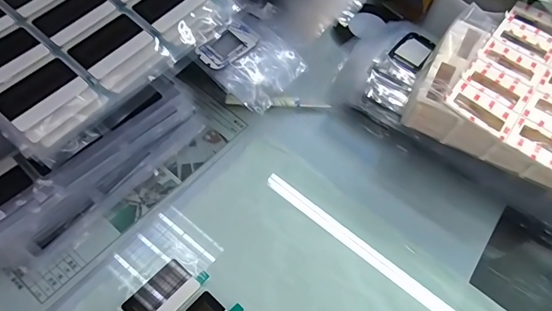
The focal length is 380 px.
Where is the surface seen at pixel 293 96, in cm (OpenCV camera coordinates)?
(1.9, -6.2, 41.0)

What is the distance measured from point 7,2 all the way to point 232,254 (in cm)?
26.8

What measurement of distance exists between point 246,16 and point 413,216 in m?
0.264

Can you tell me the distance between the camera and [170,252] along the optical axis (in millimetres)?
318

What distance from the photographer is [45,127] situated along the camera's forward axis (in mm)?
267

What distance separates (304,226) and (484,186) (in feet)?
0.604

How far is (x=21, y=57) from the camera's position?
28.3 cm

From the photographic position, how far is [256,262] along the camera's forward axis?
1.040 ft

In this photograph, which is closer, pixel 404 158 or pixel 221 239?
pixel 221 239

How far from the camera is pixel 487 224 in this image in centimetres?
35.5

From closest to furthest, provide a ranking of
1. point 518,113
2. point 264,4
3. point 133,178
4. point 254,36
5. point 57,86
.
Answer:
1. point 57,86
2. point 518,113
3. point 133,178
4. point 254,36
5. point 264,4

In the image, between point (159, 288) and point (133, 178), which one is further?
point (133, 178)

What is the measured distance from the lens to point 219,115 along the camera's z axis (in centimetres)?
40.0

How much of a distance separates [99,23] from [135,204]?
0.151m

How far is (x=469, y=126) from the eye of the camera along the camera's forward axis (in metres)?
0.315

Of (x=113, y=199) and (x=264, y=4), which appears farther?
(x=264, y=4)

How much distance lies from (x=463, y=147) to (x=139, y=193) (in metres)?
0.295

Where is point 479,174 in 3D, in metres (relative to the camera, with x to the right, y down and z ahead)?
(0.201, 0.019, 0.368)

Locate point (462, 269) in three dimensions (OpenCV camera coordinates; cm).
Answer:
(16.9, 10.3, 33.1)

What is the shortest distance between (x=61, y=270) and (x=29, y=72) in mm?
156

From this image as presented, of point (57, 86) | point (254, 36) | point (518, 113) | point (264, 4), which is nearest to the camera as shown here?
point (57, 86)

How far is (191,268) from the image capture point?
312mm

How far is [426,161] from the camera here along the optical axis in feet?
1.254
